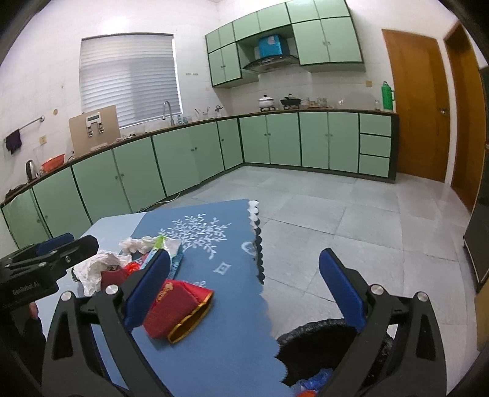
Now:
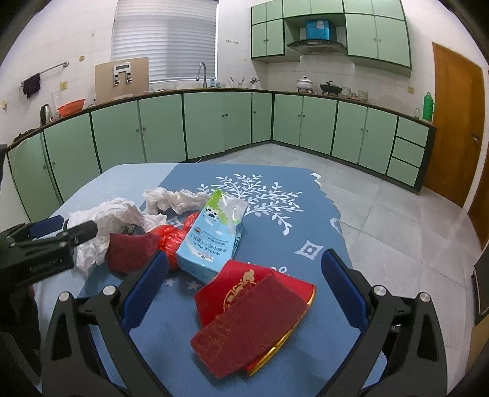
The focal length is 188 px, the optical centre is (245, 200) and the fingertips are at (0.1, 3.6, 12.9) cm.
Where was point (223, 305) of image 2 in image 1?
[156, 301]
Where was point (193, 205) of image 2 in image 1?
[152, 246]
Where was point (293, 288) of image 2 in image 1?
[194, 292]
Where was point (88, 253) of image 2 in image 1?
[90, 286]
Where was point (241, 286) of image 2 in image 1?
[165, 292]
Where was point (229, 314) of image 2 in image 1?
[158, 306]
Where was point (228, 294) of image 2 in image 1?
[158, 296]
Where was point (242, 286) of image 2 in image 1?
[166, 291]
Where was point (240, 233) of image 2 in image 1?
[178, 261]
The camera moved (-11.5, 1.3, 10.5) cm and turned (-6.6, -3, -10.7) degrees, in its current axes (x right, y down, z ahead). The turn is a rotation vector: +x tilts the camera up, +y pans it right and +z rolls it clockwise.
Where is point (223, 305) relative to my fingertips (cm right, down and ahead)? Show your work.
Match in image 1: (156, 301)
Lens distortion: too large to triangulate
Depth ≈ 12.2 cm
Right of the camera ≈ -1.6 cm
Down from the camera ≈ 7.8 cm
Offset = (right, down, depth) − fingertips = (-1.6, 7.8, 12.2) − (0.1, 3.6, 12.9) = (-1.7, 4.2, -0.7) cm
Between the fingers? no
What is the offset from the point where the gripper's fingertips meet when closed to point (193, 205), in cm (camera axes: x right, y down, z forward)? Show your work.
Match in image 1: (152, 246)
Lens distortion: too large to triangulate
Depth ≈ 26.6 cm
Right of the camera ≈ -7.5 cm
Down from the camera ≈ 0.8 cm
Offset = (right, down, depth) − fingertips = (-7.5, 0.8, 26.6) − (0.1, 3.6, 12.9) = (-7.6, -2.8, 13.7) cm
Between the fingers? no
